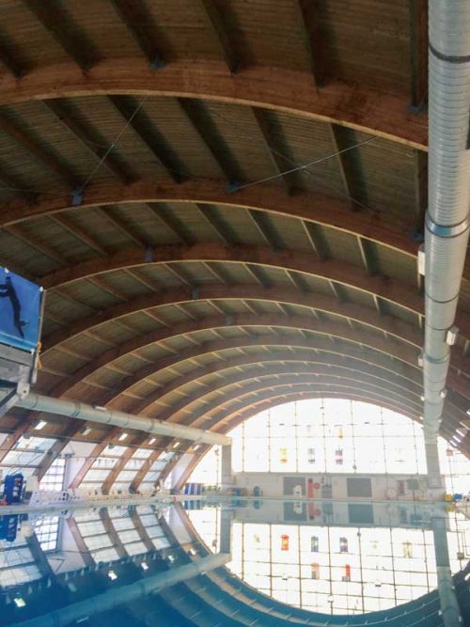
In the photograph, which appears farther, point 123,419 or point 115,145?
point 123,419

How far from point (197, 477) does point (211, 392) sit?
69.6 ft

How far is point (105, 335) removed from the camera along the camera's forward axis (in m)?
33.4

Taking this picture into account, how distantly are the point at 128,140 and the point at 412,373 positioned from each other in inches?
990

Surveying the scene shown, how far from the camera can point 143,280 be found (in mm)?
26875

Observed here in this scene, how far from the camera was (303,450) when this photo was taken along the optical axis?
63.8 m

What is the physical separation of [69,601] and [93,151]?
12.3 metres

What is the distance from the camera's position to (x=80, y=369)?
3544 centimetres

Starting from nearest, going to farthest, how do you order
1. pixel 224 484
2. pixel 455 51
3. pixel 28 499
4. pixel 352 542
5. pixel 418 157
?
pixel 455 51 < pixel 418 157 < pixel 352 542 < pixel 28 499 < pixel 224 484

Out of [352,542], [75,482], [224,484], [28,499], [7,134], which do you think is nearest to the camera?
[7,134]

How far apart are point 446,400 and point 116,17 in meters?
34.4

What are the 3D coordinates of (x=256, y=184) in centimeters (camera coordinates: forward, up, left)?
(1705, 418, -69)

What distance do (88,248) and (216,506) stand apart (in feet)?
119

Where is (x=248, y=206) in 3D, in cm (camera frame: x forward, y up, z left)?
(1705, 348, -44)

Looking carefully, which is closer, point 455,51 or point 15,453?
point 455,51

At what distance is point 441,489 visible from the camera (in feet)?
193

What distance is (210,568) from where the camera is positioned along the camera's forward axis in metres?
16.1

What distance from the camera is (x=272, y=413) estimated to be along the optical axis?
215 ft

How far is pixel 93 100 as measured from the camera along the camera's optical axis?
1429cm

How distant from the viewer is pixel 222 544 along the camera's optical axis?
22.6m

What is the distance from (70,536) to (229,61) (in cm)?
1973

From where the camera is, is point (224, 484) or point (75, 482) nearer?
point (75, 482)

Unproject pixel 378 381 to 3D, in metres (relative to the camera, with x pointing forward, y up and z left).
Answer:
(44.25, -5.70, -12.07)
